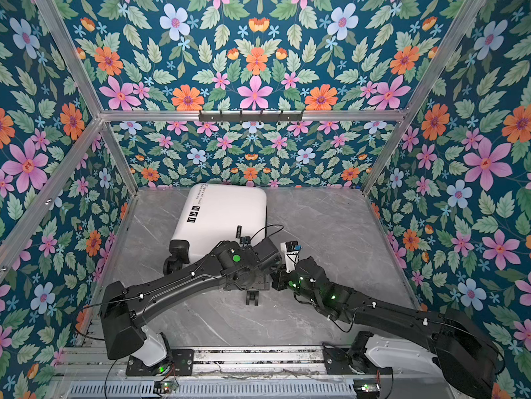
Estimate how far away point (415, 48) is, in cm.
78.3
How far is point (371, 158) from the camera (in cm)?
112.2
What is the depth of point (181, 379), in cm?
72.4
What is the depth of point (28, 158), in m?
0.65
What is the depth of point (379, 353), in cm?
59.8
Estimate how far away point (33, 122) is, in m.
0.67
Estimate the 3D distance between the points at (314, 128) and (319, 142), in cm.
7.4
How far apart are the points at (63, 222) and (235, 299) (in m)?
0.63
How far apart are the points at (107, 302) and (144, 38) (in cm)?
77.0
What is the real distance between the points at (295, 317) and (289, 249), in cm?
28.7
